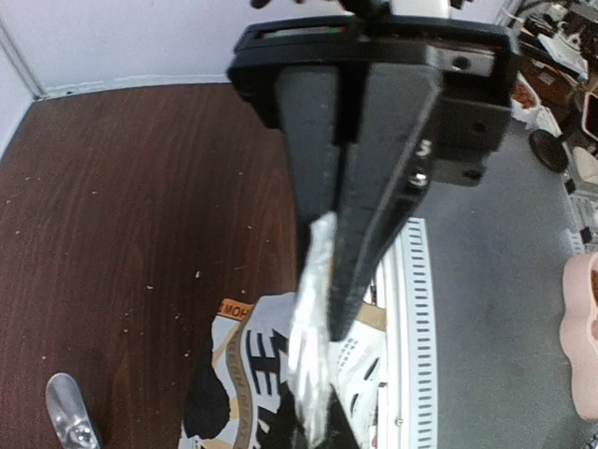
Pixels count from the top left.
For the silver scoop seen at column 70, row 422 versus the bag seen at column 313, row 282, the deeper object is the silver scoop.
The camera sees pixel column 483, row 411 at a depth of 334 mm.
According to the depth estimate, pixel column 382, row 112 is 79 mm from the camera.
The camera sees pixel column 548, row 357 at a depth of 365 mm.
